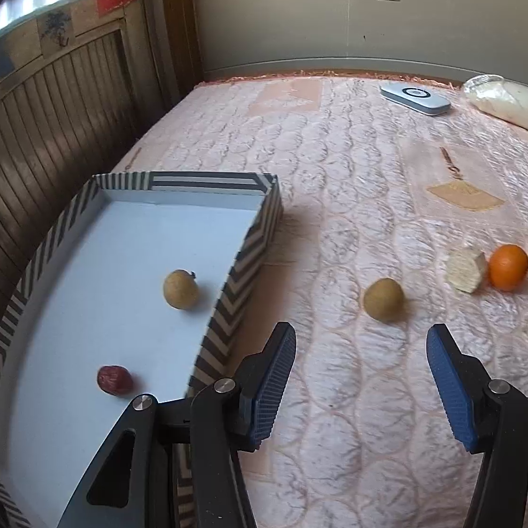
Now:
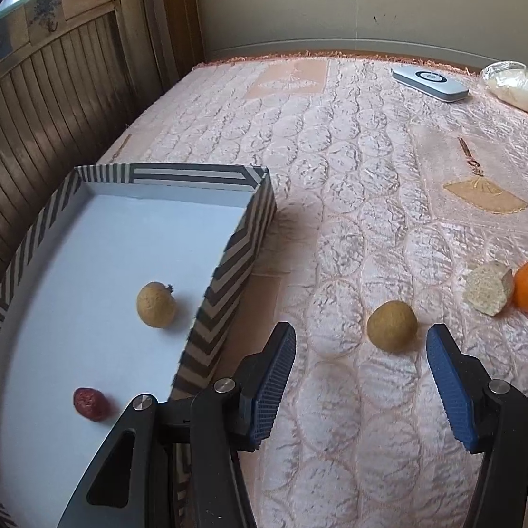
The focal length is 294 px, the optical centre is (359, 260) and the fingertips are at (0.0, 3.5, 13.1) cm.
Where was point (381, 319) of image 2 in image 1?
[374, 292]
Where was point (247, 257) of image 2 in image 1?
[261, 249]
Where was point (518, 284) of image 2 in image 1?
[491, 265]
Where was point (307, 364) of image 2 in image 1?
[313, 334]
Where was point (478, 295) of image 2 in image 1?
[457, 275]
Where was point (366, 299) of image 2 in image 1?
[361, 281]
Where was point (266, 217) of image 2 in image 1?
[275, 216]
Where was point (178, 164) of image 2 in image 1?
[195, 172]
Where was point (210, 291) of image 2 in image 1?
[233, 271]
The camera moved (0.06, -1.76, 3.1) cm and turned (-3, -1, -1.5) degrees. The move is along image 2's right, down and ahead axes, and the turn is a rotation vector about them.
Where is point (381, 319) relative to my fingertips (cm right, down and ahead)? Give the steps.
In image 1: (374, 292)
Lens distortion: small
Without the rotation = (374, 292) rotated by (3, 1, 1.5) degrees = (378, 277)
Shift in y = 277 - 319 = -42 px
Pixels from centre = 277 - 260 = 17 px
Depth = (focal length · move down - pixels from centre · move ahead) / shift = (294 · (-1.76) - 17 · 3.1) / (-42) = (-517.44 - 52.7) / (-42) = -570.14 / (-42) = 13.6 cm
Right of the camera = (x - centre x) · depth / focal length = (381 - 359) · 13.6 / 294 = 1.0 cm
Down from the camera = (y - centre y) · depth / focal length = (319 - 260) · 13.6 / 294 = 2.7 cm
Offset = (right, down, depth) - fingertips = (1.0, 2.7, 13.6) - (0.0, 3.5, 13.1) = (1.0, -0.8, 0.5) cm
Would closing now pinch that exact spot? maybe
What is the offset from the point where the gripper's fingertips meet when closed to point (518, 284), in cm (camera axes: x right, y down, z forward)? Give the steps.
In image 1: (491, 265)
Lens distortion: too large to triangulate
Depth by eye ≈ 14.8 cm
Right of the camera ≈ 9.0 cm
Down from the camera ≈ 1.3 cm
Offset = (right, down, depth) - fingertips = (9.0, 1.3, 14.8) - (0.0, 3.5, 13.1) = (9.0, -2.2, 1.7) cm
Would closing now pinch that exact spot? no
